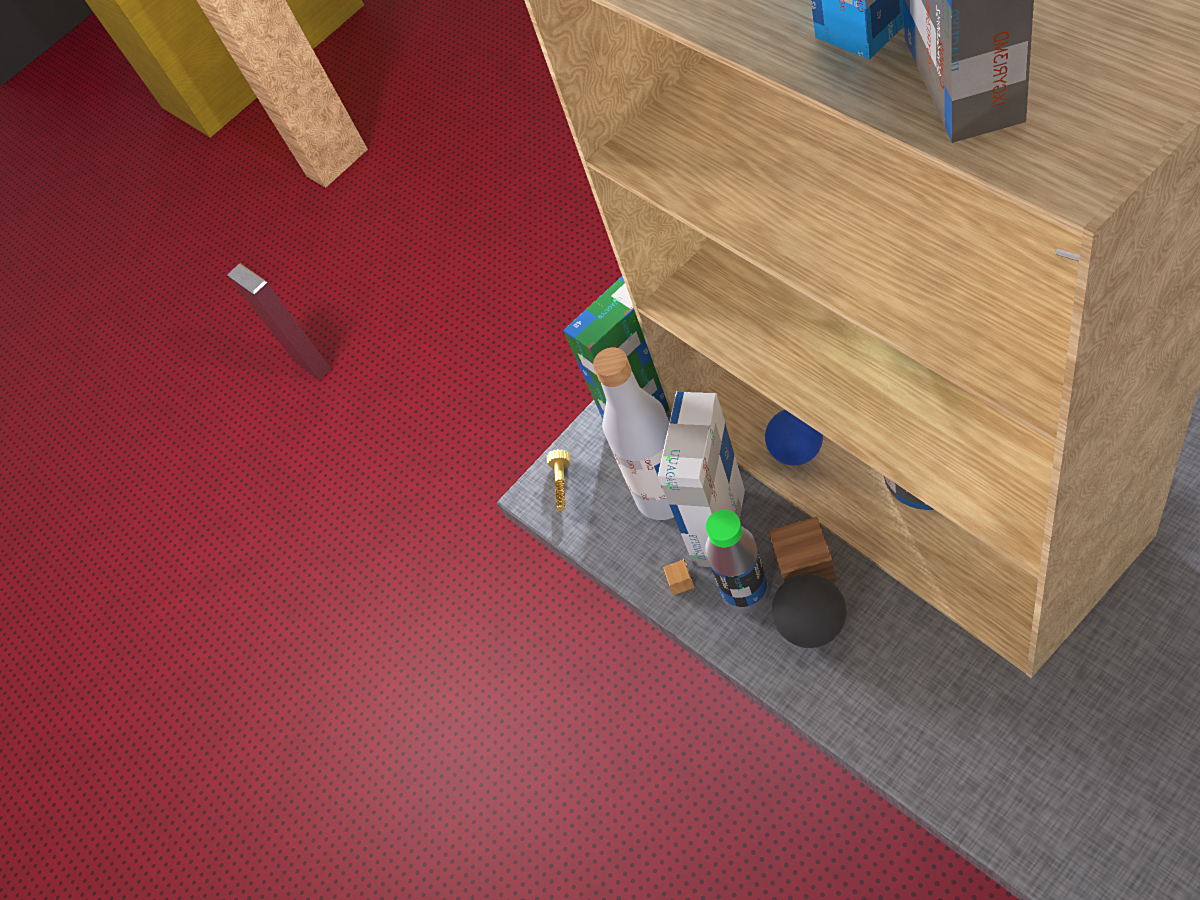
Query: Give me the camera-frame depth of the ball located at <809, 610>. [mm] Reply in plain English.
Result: Around 1036 mm.
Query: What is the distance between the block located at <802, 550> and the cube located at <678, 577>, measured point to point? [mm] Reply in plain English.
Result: They're about 123 mm apart.
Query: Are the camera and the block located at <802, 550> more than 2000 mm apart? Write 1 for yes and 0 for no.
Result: 0
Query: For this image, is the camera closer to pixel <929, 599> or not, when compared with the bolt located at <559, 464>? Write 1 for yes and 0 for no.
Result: 1
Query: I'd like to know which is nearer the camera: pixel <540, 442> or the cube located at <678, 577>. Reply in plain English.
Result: The cube located at <678, 577> is closer.
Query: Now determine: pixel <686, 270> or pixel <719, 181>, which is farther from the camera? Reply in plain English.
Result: It's pixel <686, 270>.
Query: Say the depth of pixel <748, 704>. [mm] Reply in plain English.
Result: About 1945 mm.
